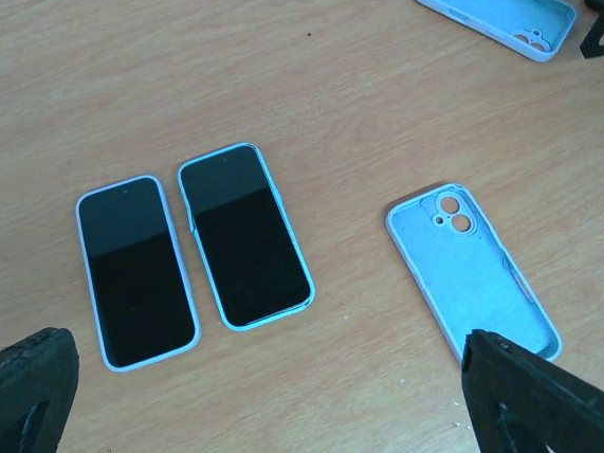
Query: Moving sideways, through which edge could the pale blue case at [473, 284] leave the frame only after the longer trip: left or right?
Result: left
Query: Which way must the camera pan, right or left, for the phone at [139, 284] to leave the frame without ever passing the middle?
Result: right
